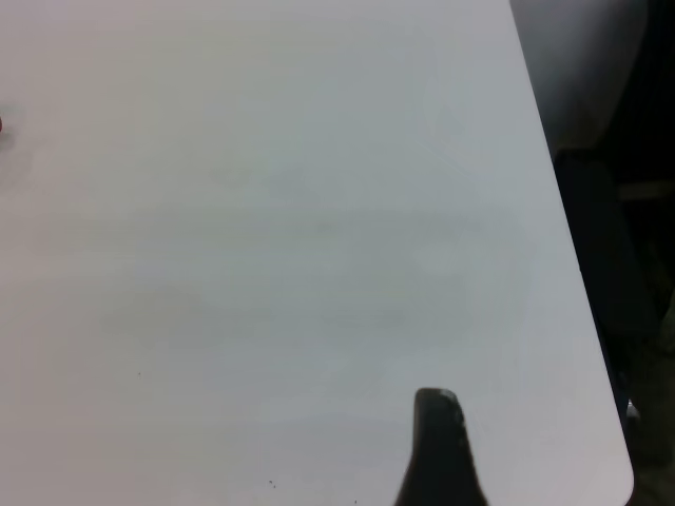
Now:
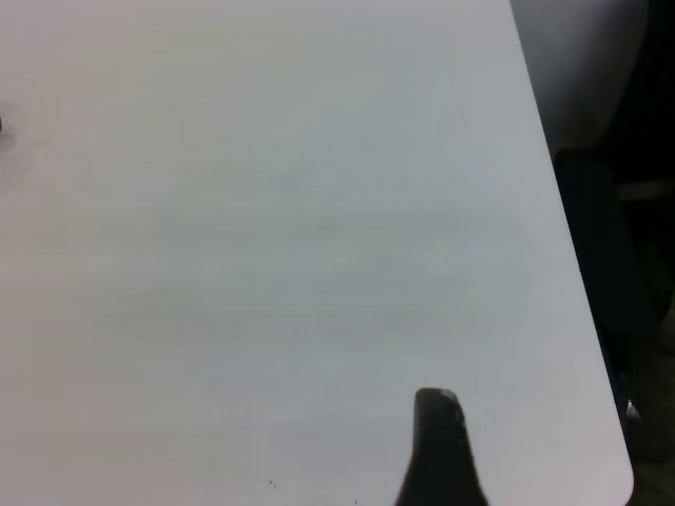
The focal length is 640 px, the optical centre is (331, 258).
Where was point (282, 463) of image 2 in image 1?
[281, 463]
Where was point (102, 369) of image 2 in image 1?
[101, 369]
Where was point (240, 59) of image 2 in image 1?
[240, 59]
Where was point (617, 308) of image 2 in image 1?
[617, 308]
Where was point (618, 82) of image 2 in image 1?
[618, 83]
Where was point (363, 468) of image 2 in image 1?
[362, 468]
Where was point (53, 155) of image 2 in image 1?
[52, 155]
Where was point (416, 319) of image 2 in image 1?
[415, 319]
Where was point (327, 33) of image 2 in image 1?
[327, 33]
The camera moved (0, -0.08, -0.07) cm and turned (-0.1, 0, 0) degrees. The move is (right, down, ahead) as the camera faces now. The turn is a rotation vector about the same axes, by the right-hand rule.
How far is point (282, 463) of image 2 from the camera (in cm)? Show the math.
Match in image 1: (281, 463)
Lens distortion: small
Corrected for the turn = (281, 463) rotated by (0.1, 0, 0) degrees = (281, 462)
Disparity in x = 281 - 282 = -1 px, too small to triangulate
Estimated depth ≈ 45.2 cm
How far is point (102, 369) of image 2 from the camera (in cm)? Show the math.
Match in image 1: (101, 369)
Lens distortion: small
Corrected for the turn = (101, 369) rotated by (0.1, 0, 0) degrees = (101, 368)
Disparity in x = 101 - 102 = -1 px, too small to triangulate
Estimated depth ≈ 48.3 cm
